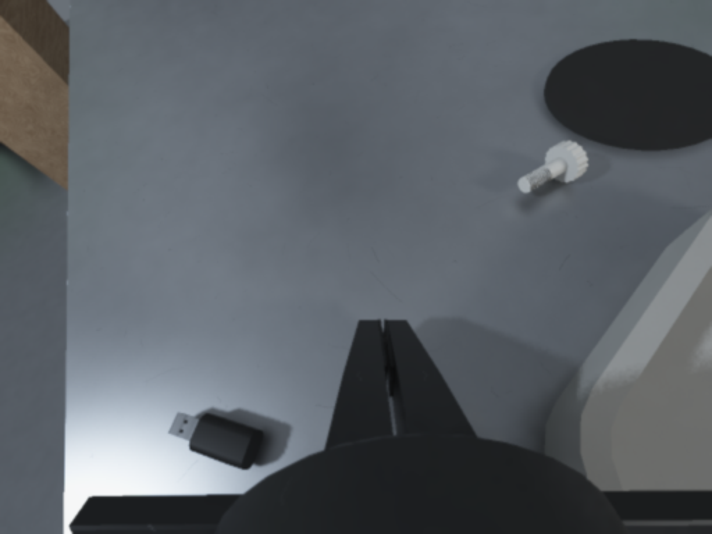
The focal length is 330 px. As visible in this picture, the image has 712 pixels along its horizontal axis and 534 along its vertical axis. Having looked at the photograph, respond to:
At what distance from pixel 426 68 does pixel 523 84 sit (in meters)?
0.066

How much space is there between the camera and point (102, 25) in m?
0.381

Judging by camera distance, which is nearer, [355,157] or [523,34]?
[355,157]

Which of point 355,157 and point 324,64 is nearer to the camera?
point 355,157

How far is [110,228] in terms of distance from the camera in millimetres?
210

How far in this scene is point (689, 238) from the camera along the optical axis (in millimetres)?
119

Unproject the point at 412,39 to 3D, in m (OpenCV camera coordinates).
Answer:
(0.044, -0.176, 0.255)

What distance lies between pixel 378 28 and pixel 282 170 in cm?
16.3

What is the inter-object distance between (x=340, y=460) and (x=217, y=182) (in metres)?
0.207

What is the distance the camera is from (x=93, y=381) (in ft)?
0.523

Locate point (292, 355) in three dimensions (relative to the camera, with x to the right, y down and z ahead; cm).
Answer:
(-2.8, 4.0, 14.8)

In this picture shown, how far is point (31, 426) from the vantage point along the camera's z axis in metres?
1.185

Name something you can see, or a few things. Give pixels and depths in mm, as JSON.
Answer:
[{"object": "plug", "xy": [219, 438], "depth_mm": 126}, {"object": "bolt", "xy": [561, 163], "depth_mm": 158}, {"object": "coaster", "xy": [634, 93], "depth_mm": 183}]

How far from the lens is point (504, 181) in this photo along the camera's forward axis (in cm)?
17.5

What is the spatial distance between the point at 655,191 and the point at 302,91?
22.5 cm

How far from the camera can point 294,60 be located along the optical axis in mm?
270

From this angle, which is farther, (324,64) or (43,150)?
(43,150)

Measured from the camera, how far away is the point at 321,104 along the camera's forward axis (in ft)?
0.770
